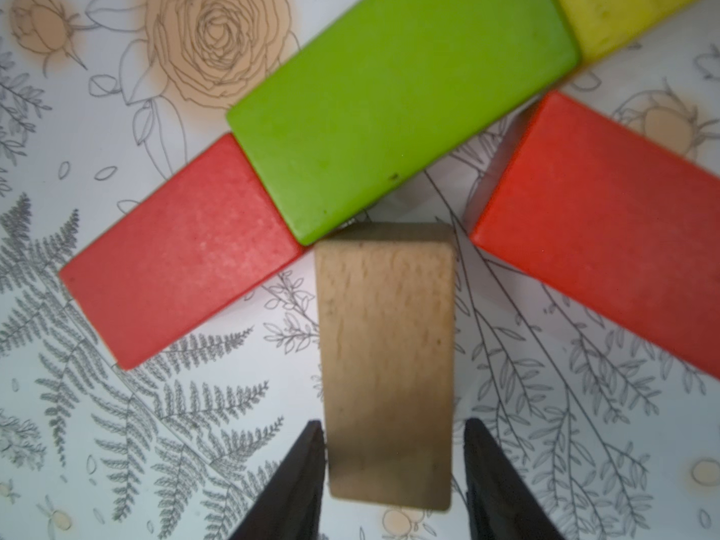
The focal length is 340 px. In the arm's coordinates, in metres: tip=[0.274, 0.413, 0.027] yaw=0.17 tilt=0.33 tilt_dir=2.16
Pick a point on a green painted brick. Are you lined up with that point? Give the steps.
Green painted brick: at (399, 81)
Going straight down, the gripper lands at: (391, 437)
Gap right in the picture ≈ 0.004 m
Gap up in the picture ≈ 0.083 m
Picture right, in the arm's axes = (cos(yaw), sin(yaw)) = (cos(0.17), sin(0.17)) = (0.986, 0.169)
Picture up, in the arm's axes = (-sin(yaw), cos(yaw)) = (-0.169, 0.986)
Move = gap right × picture right + gap up × picture up = 0.004 × (0.986, 0.169) + 0.083 × (-0.169, 0.986) = (-0.010, 0.083) m
New position = tip + move = (0.274, 0.413) + (-0.010, 0.083) = (0.264, 0.496) m
Distance to move = √((-0.010)² + 0.083²) = 0.084 m
Lined up (within 0.02 m)? 0.084 ≥ 0.02, so no
